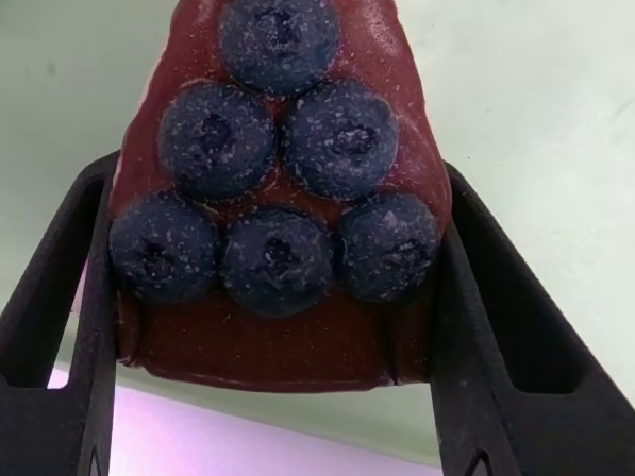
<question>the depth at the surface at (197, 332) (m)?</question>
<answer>0.108 m</answer>
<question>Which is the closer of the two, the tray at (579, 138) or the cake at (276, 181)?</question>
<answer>The cake</answer>
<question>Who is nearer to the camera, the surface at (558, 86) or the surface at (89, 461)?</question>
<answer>The surface at (89, 461)</answer>
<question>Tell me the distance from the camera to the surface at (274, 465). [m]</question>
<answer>0.229 m</answer>
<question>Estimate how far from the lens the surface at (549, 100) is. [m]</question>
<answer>0.217 m</answer>
